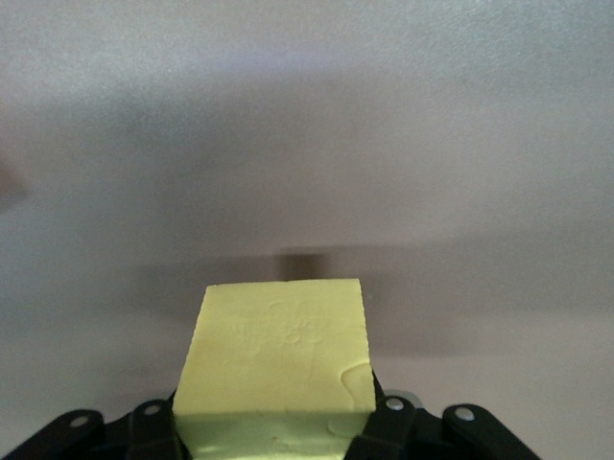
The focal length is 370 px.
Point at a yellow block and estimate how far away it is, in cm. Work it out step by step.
Position in the image: (275, 382)
Edge pixels: (183, 369), (370, 369)
Apparent span = 370 − 183 = 187 px
Physical span ≈ 6.0 cm
Depth = focal length × physical span / apparent span = 370 × 6.0 / 187 = 11.9 cm
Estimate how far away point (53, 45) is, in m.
0.159
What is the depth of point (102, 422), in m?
0.107
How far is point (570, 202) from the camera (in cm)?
16.5
